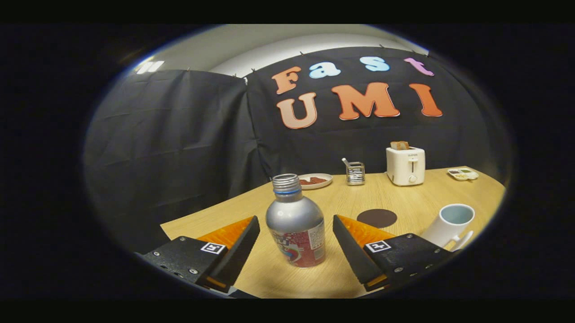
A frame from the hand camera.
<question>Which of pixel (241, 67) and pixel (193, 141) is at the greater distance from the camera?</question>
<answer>Pixel (241, 67).</answer>
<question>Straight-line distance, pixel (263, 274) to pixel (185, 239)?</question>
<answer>Roughly 16.7 centimetres.</answer>
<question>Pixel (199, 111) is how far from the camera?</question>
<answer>Roughly 92.4 centimetres.</answer>
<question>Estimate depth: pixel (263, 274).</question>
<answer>Roughly 16.8 centimetres.</answer>
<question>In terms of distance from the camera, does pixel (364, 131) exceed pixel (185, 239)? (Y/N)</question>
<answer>Y.</answer>
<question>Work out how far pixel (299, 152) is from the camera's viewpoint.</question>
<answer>Roughly 101.7 centimetres.</answer>
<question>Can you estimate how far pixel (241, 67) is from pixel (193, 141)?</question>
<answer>Roughly 106.5 centimetres.</answer>
